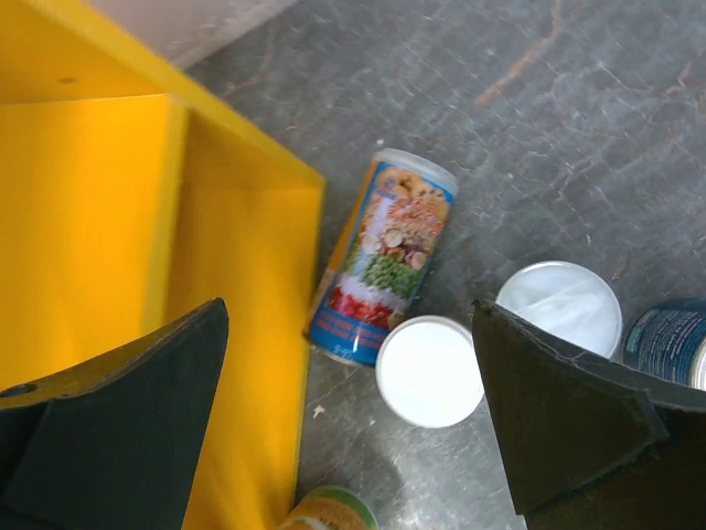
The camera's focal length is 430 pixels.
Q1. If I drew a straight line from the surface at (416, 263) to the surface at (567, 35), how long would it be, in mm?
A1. Roughly 207 mm

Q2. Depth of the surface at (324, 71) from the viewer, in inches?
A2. Roughly 14.9 in

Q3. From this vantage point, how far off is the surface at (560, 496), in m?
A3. Roughly 0.088 m

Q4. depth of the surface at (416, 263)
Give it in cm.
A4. Roughly 29.7 cm

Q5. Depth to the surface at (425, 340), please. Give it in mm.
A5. Roughly 260 mm

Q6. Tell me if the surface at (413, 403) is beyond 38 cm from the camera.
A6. No

